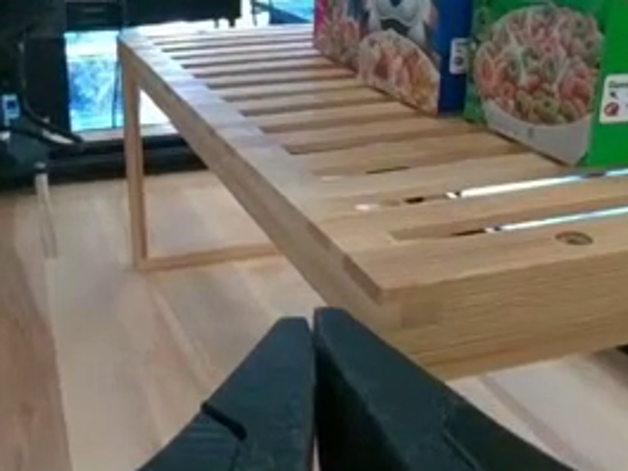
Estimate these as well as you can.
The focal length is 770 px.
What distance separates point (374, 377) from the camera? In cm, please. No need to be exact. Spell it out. Eight centimetres
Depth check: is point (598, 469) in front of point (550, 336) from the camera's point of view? No
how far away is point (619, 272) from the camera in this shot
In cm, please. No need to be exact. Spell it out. Nineteen centimetres
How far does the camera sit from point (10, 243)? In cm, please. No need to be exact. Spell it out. Fifty-nine centimetres
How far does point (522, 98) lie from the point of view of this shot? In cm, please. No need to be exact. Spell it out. Twenty-six centimetres
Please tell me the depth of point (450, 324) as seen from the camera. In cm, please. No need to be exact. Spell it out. Eighteen centimetres
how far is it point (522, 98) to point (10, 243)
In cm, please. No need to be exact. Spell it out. Forty-six centimetres
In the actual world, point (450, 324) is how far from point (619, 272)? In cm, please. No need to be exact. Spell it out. Four centimetres
